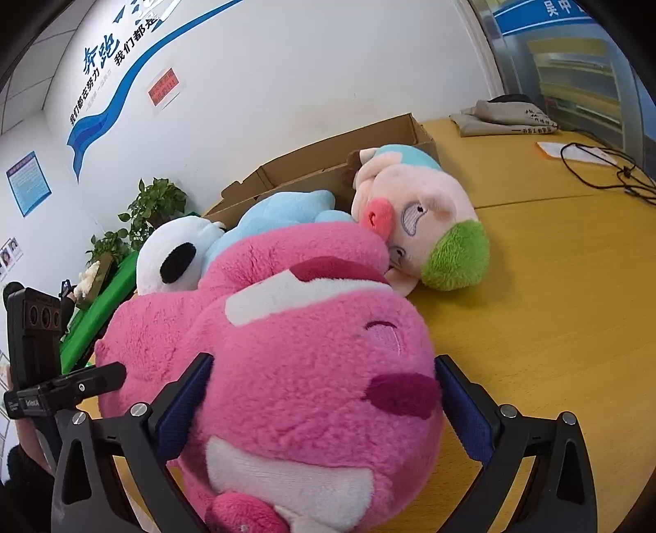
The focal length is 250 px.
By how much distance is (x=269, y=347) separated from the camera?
8.6 cm

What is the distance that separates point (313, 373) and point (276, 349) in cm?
1.6

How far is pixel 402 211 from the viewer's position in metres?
0.170

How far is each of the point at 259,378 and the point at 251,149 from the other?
4.002ft

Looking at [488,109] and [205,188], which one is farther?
[205,188]

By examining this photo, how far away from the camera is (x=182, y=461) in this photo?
70mm

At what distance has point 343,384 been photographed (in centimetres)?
7.4

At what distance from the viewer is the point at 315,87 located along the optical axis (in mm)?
797

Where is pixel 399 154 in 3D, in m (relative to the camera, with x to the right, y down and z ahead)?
(0.070, -0.122, 0.212)

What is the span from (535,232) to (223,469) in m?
0.311

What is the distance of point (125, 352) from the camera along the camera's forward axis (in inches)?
5.52

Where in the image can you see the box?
(370, 143)

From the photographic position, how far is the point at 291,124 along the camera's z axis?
0.934 meters

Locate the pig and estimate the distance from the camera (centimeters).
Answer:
[413, 213], 16.7 centimeters

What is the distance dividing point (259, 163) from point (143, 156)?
33.32 inches

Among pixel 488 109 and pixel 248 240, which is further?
pixel 488 109

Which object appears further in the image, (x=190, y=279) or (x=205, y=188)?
(x=205, y=188)

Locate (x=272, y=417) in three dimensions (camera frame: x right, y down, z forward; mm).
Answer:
(-16, 41, 68)

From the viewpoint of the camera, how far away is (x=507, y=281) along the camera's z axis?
175 mm
